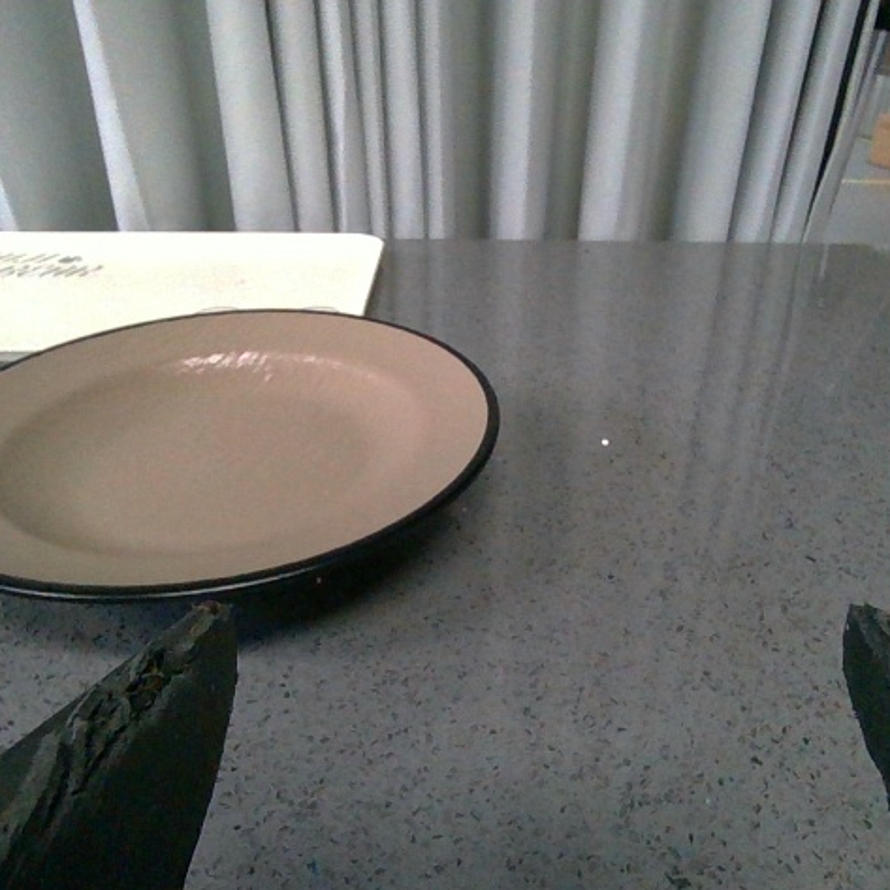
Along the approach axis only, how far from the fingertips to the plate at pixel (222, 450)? Approx. 20.7 cm.
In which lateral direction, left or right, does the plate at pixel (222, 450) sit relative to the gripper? Left, I think.
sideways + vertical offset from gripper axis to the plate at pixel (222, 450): You'd move 11.3 cm to the left and 9.0 cm down.
